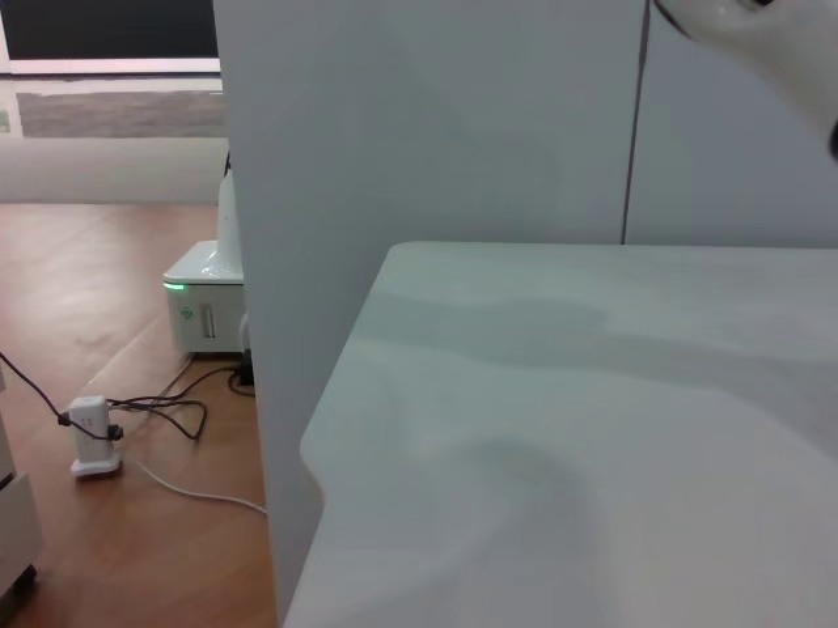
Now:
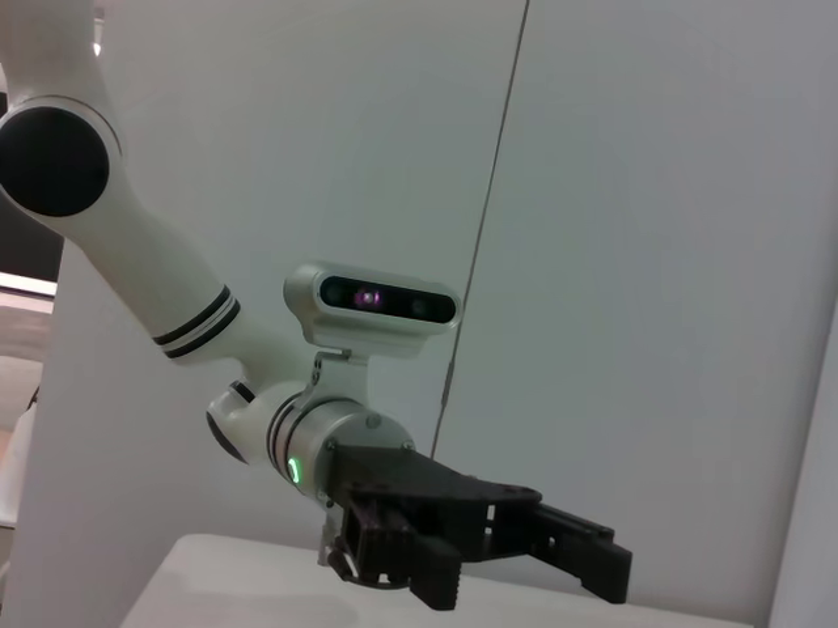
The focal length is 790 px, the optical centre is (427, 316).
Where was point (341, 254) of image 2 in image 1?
out of view
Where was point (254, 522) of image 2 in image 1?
[457, 225]
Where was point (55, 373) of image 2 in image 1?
[236, 108]
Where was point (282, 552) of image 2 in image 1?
[490, 247]
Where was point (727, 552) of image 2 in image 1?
out of view
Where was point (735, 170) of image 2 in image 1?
out of view
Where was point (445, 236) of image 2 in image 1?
out of view
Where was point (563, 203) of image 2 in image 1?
out of view
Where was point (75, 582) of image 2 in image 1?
[307, 303]
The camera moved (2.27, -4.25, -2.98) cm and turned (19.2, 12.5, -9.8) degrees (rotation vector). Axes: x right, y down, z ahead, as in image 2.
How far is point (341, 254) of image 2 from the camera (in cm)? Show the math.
Same point in image 1: out of view, so can't triangulate
Depth by eye ≈ 75.1 cm
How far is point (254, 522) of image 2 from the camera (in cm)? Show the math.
Same point in image 1: (457, 225)
Lens distortion: small
Corrected for the turn = (457, 225) rotated by (-19.2, -12.5, 9.8) degrees = (273, 485)
Shift in y = 485 − 522 = -37 px
Pixels from centre = 485 − 316 = 169 px
Depth = (focal length × move down − pixels from centre × move ahead) ÷ shift = (790 × (-4.25) − 169 × (-2.98)) ÷ (-37) = (-3357.5 − (-503.62)) ÷ (-37) = -2853.88 ÷ (-37) = 77.1 cm
